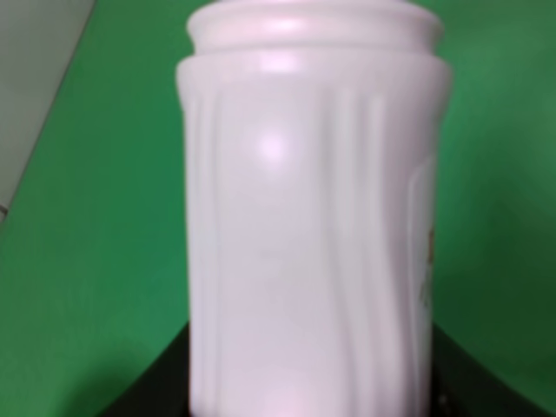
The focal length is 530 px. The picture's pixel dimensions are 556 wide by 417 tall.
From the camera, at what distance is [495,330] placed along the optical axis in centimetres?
24.5

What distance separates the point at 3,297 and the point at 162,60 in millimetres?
208

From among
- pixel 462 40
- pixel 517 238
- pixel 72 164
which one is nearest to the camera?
pixel 517 238

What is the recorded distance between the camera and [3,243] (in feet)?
1.283

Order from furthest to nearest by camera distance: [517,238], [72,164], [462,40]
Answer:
[72,164] → [462,40] → [517,238]

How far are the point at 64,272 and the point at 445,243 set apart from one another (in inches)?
9.73

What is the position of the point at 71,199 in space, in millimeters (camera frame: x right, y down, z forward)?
(-153, -9, 385)

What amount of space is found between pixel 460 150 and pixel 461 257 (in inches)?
2.43

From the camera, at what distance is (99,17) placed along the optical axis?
468 mm

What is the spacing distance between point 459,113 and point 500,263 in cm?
9.1

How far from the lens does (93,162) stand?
393 millimetres

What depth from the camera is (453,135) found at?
0.966 feet

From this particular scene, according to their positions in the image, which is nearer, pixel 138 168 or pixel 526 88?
pixel 526 88

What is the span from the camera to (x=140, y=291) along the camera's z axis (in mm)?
328

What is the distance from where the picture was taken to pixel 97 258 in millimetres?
352

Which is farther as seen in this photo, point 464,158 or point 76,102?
point 76,102

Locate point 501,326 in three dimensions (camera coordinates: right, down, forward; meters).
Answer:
(0.101, 0.053, 0.245)

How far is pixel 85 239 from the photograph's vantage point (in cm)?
36.3

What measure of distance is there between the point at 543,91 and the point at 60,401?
326mm

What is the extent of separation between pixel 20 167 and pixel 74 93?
0.073 meters

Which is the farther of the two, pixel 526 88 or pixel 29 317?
pixel 29 317

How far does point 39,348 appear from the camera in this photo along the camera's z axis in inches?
13.30

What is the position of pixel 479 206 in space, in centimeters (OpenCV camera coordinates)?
(10.1, -0.3, 27.2)
